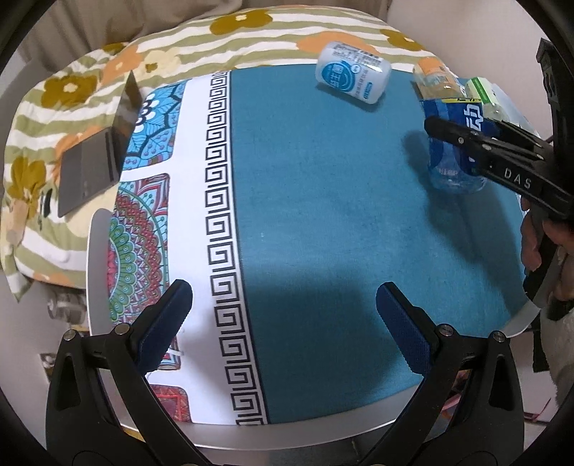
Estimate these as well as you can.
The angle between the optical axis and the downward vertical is 16 deg.
